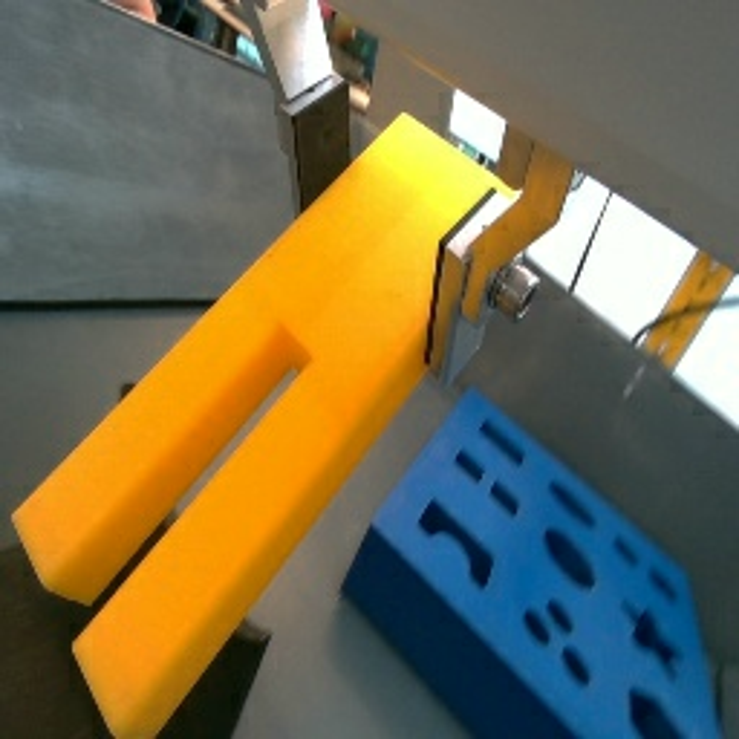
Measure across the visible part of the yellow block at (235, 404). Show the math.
Physical size ≈ 5.2 cm
Endpoints: (168, 355), (340, 482)
Apparent size = √((340 − 168)² + (482 − 355)²) = 214 px
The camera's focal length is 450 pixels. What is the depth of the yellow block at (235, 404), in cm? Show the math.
Distance from the camera = focal length × physical size ÷ apparent size = 450 × 5.2 ÷ 214 = 10.9 cm
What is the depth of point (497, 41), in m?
0.07
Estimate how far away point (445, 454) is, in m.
0.36
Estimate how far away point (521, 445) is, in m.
0.43
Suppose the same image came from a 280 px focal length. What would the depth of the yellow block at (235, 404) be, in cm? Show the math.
Distance from the camera = focal length × physical size ÷ apparent size = 280 × 5.2 ÷ 214 = 6.8 cm
